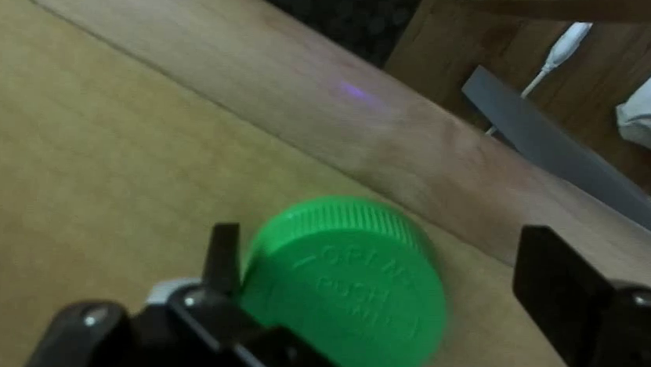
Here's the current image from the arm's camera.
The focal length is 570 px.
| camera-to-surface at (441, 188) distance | 17.1 cm. |
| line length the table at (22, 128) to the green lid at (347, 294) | 10.2 cm. |
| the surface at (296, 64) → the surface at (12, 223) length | 9.8 cm. |
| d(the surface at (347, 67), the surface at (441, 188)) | 4.5 cm. |
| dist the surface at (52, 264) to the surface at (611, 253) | 17.3 cm. |
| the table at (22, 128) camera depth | 15.4 cm. |
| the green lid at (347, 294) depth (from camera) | 16.0 cm. |
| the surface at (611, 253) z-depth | 18.6 cm. |
